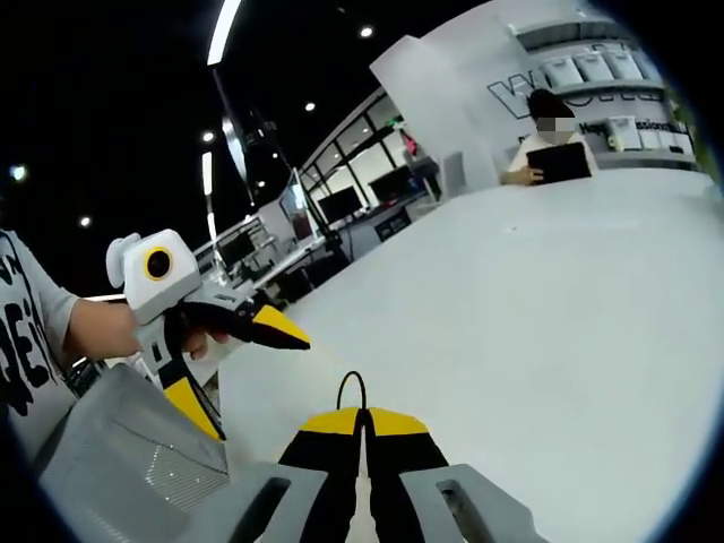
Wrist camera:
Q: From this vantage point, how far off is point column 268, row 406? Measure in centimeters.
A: 26.3
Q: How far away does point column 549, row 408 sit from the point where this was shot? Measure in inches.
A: 4.3
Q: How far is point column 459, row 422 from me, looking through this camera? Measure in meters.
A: 0.143
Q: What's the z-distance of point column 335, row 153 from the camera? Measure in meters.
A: 3.635
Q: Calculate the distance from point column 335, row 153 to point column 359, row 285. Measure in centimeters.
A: 391.2
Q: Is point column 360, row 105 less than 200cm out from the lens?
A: No.
